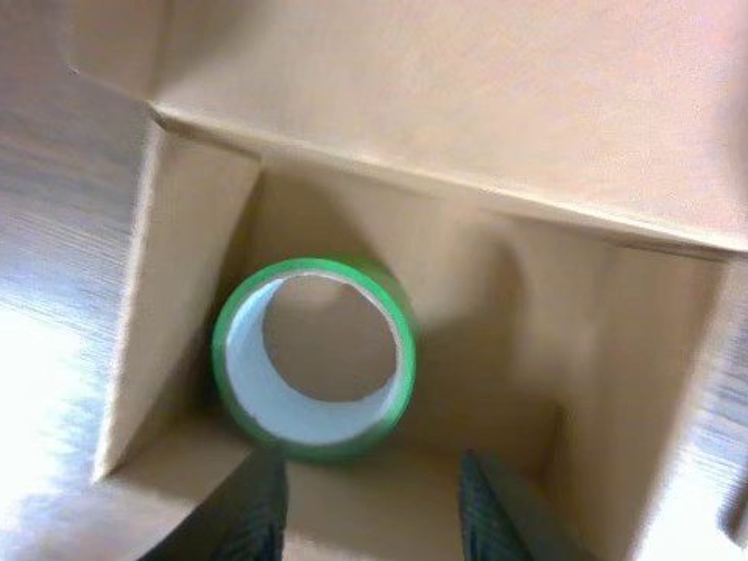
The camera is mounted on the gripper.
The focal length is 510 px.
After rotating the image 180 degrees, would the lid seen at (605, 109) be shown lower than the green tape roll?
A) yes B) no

A)

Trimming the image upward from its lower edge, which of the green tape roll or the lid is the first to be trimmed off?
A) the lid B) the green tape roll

B)

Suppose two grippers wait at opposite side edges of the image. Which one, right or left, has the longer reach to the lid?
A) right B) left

B)

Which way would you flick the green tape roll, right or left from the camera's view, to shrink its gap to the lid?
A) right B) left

A)

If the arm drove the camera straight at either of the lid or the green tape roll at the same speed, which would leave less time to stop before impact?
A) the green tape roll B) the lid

B)

